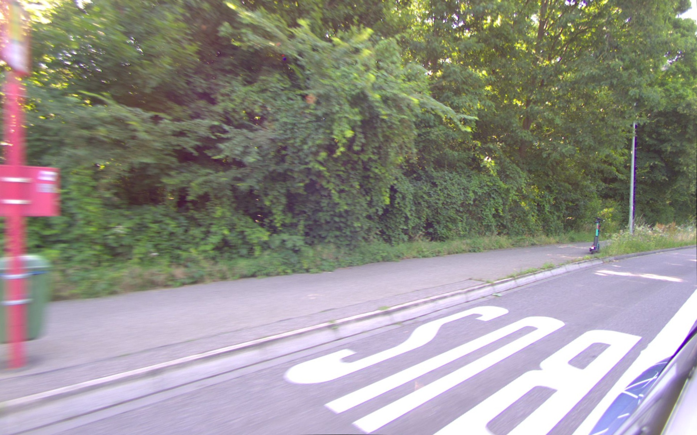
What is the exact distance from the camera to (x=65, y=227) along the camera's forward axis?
21.9 feet

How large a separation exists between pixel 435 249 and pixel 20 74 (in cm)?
1017

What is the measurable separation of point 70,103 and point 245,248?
407 cm

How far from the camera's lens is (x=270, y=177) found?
9300 mm

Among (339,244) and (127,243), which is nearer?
(127,243)

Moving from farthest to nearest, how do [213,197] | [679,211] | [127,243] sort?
[679,211], [213,197], [127,243]

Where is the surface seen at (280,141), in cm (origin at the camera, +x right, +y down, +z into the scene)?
(-147, -158, 830)

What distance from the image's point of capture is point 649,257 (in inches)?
489

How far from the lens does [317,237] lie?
994 cm

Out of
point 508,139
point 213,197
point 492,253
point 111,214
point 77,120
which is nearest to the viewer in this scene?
point 77,120

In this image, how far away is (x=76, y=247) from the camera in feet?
20.2

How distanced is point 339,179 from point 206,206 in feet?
10.9

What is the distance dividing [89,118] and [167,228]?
2325 millimetres

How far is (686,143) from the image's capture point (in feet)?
74.9

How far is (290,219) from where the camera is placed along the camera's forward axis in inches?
365

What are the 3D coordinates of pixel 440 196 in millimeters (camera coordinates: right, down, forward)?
(3595, -597, 13418)

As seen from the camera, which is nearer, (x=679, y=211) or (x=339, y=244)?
(x=339, y=244)

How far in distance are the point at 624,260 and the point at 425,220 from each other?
6320 mm

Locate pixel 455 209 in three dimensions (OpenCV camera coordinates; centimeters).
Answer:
(428, -14, 1384)

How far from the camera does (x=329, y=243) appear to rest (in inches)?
376

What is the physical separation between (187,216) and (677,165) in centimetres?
3066

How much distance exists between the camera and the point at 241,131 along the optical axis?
8.68 metres

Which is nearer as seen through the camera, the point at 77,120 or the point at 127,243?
the point at 77,120
